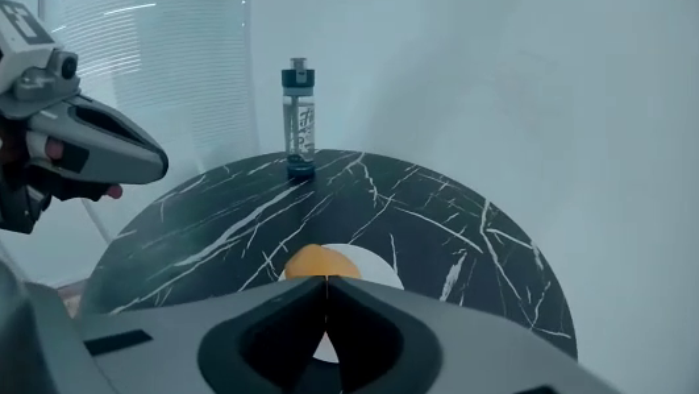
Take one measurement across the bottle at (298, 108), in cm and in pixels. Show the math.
True size ≈ 26.4 cm
Endpoints: (298, 58), (298, 177)
Size in pixels = 177 − 58 = 119 px
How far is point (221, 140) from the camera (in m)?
0.993
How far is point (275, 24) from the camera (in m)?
0.817
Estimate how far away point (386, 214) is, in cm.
36.3
